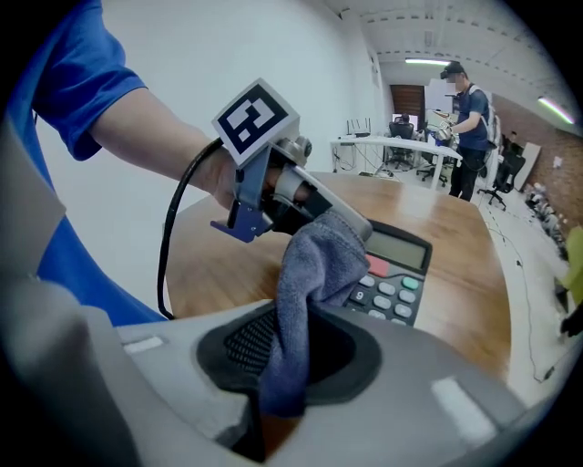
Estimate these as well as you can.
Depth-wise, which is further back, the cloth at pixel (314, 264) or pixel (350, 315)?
the cloth at pixel (314, 264)
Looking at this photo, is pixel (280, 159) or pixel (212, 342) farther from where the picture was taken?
pixel (280, 159)
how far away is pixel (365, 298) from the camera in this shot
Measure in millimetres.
121 millimeters
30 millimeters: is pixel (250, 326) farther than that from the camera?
yes
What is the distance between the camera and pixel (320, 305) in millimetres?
93 millimeters
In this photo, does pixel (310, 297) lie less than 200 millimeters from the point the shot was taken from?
yes
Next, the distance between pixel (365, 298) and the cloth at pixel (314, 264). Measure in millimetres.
72 millimeters
